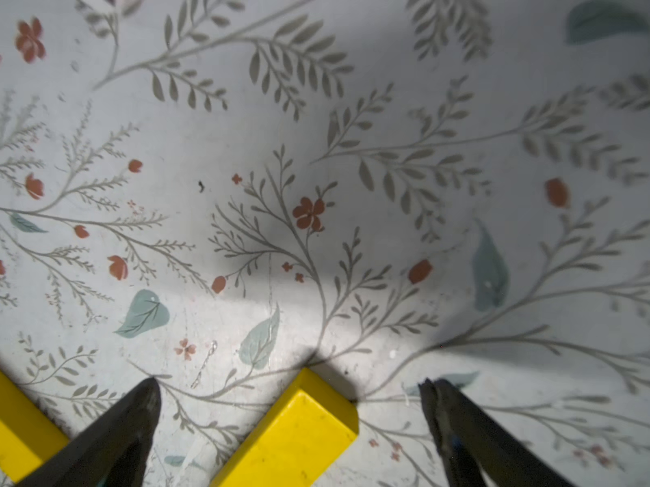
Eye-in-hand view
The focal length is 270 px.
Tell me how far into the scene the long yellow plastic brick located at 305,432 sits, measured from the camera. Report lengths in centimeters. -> 11.0 centimeters
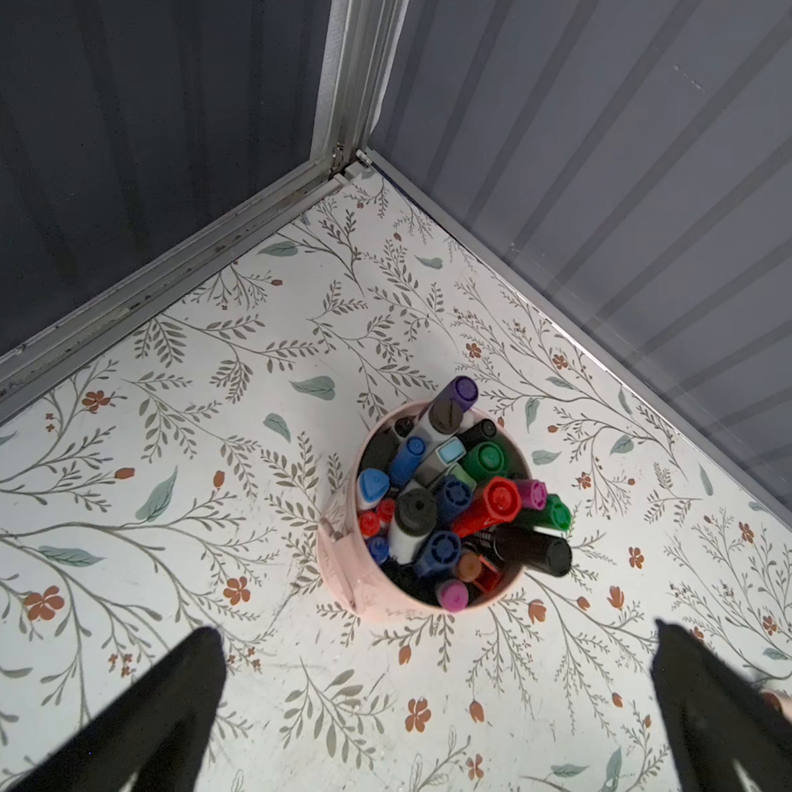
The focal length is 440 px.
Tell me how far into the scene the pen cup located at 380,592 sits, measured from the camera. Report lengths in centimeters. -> 19.3 centimeters
